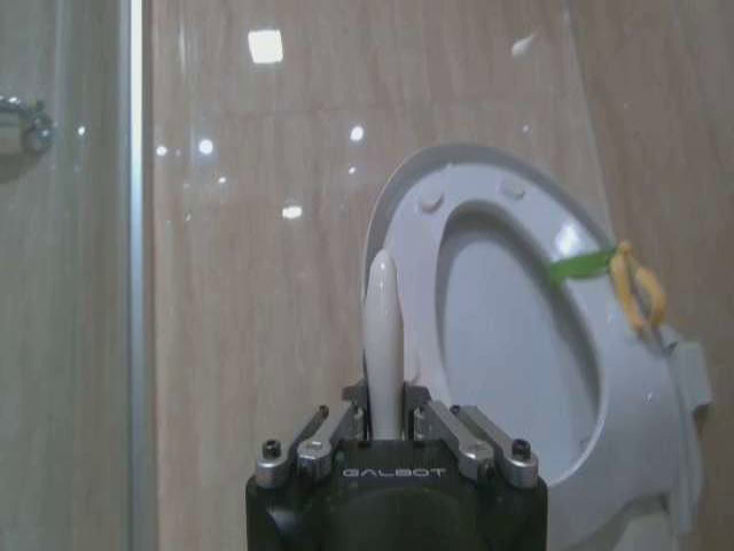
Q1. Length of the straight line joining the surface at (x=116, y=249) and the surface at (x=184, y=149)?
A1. Around 8.6in, point to point.

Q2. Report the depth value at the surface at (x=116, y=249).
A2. It's 27.9in away.

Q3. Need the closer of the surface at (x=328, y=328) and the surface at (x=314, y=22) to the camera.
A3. Looks like the surface at (x=328, y=328).

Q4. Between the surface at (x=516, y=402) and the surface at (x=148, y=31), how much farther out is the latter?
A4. Approximately 13.1in.

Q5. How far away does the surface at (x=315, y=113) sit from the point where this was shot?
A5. Roughly 35.0in from the viewpoint.

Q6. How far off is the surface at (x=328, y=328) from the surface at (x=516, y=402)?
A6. Straight line: 15.8in.

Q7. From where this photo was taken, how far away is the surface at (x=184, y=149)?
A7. The depth is 32.3in.

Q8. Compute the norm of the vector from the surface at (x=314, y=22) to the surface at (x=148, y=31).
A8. I'd say 15.1in.

